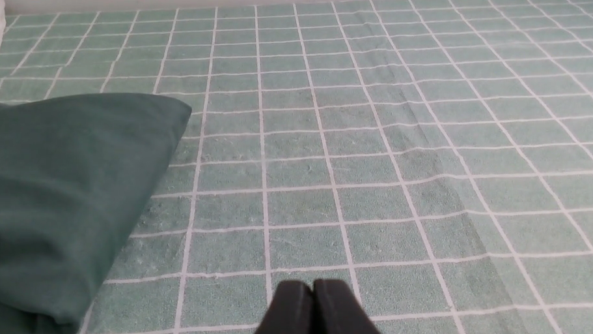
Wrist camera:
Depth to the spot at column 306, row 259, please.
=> approx. 34.9 centimeters
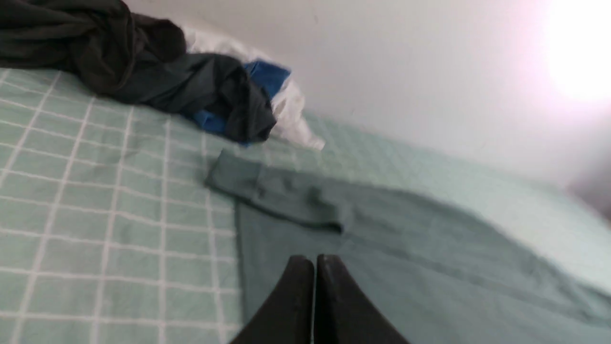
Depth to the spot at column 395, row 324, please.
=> approx. 44.6 centimeters
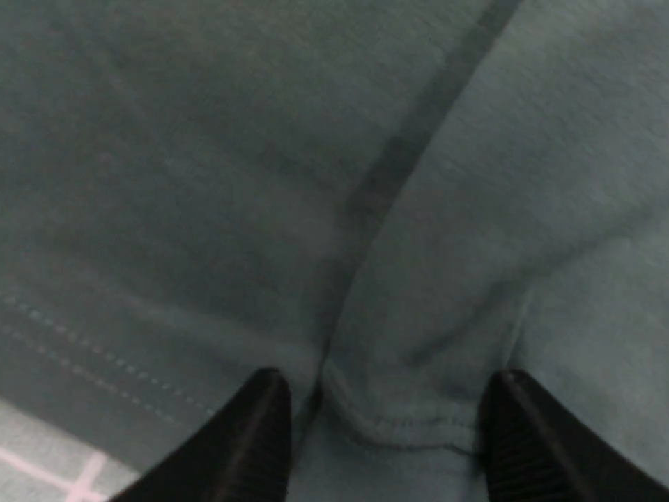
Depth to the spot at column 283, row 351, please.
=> approx. 11.8 centimeters
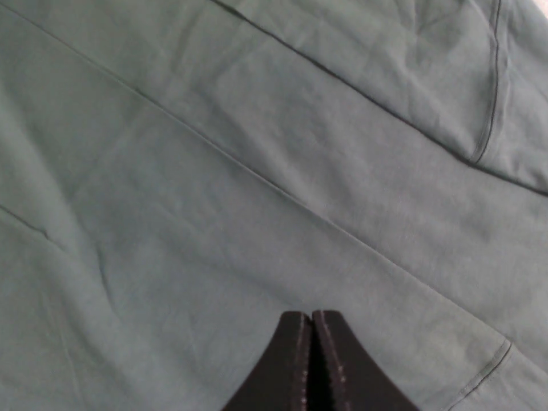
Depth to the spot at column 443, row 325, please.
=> approx. 29.2 centimeters
